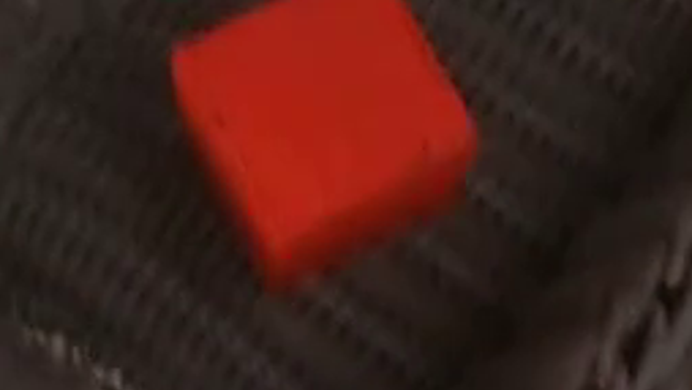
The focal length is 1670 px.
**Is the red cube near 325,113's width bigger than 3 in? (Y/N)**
N.

